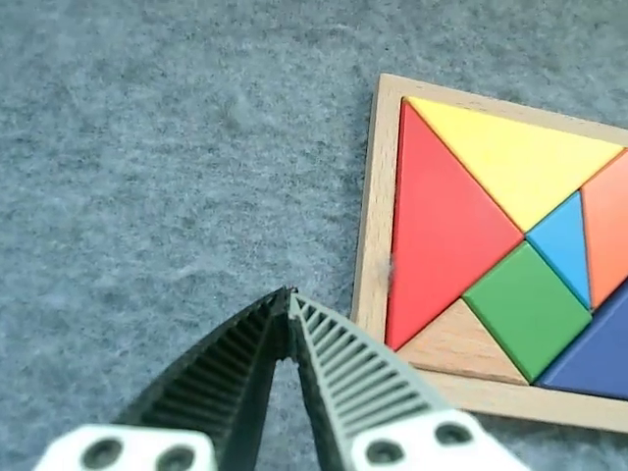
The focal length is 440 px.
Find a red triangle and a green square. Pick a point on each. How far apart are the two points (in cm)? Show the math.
Red triangle: pixel (452, 233), depth ≈ 15.5 cm
Green square: pixel (522, 301), depth ≈ 15.1 cm
Offset in the image plane ≈ 3.2 cm
Depth offset = 15.5 − 15.1 = 0.4 cm
Straight-line distance = √(offset in the image plane² + depth offset²) = √(3.2² + 0.4²) = 3.2 cm
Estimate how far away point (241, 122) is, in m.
0.167
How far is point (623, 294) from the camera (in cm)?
16.0
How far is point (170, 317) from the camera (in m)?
0.139
